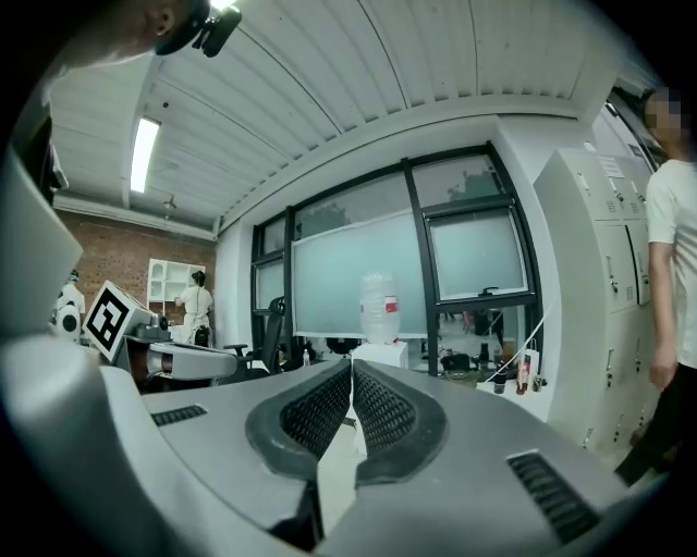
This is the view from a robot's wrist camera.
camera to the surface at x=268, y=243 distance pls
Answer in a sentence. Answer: Judging by eye, the surface at x=268, y=243 is 257 cm from the camera.
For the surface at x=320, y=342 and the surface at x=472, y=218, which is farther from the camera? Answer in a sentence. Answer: Between the surface at x=320, y=342 and the surface at x=472, y=218, the more distant from the lens is the surface at x=320, y=342.
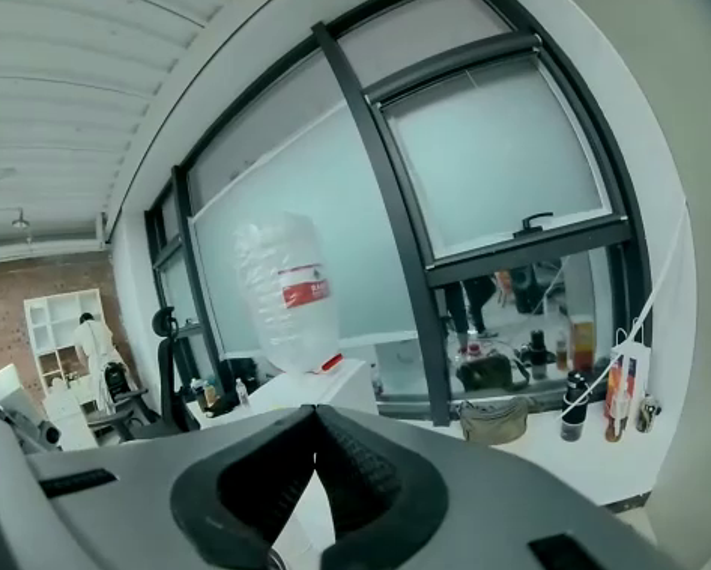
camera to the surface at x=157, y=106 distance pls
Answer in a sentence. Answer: Judging by eye, the surface at x=157, y=106 is 110 cm from the camera.
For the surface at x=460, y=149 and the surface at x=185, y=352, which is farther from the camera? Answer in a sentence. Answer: Between the surface at x=460, y=149 and the surface at x=185, y=352, the more distant from the lens is the surface at x=185, y=352.
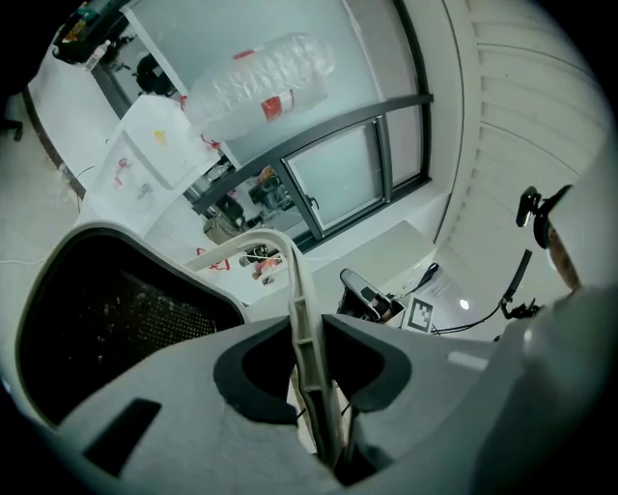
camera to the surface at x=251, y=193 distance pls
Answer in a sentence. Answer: Judging by eye, the surface at x=251, y=193 is 115 cm from the camera.
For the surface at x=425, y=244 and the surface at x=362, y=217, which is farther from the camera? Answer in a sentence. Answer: Between the surface at x=425, y=244 and the surface at x=362, y=217, the more distant from the lens is the surface at x=362, y=217.
